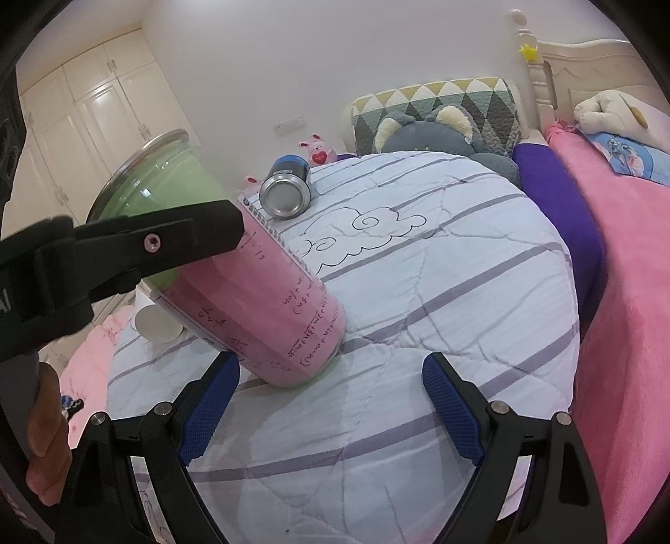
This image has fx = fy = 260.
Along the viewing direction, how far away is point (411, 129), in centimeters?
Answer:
70.5cm.
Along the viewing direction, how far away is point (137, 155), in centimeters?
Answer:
6.5cm.
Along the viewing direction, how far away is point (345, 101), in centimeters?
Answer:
100.7cm.
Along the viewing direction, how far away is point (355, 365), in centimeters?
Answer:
13.1cm.
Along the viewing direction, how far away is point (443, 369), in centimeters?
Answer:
9.4cm.
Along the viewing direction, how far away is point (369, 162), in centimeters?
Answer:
36.4cm.
